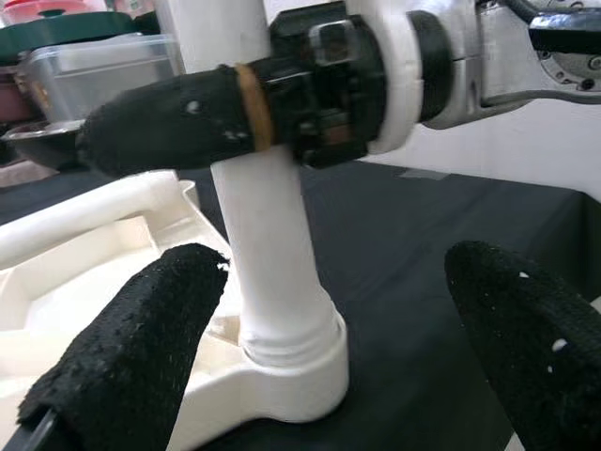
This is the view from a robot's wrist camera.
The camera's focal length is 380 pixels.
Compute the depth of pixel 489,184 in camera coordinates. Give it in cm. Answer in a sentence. Pixel 489,184 sits about 42.7 cm away.
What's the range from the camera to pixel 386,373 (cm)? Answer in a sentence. It's about 20.8 cm away.
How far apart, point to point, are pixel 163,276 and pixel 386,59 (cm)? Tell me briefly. Somewhere around 10.0 cm.
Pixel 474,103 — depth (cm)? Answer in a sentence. I'd say 15.3 cm.
